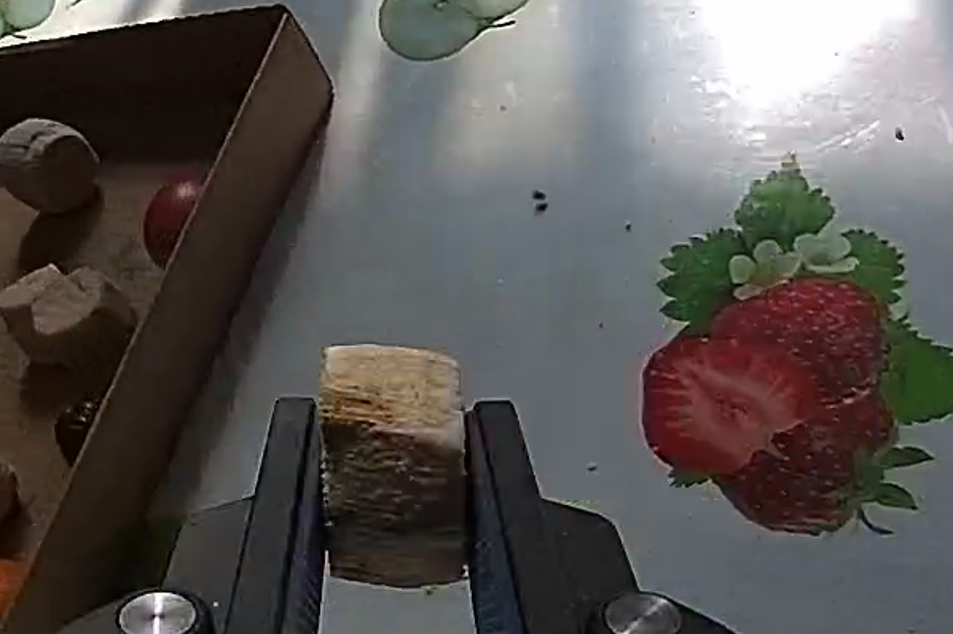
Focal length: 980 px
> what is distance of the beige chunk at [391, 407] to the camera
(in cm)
10.8 cm
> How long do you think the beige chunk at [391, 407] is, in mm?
28 mm
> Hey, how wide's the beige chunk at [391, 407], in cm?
1.5 cm
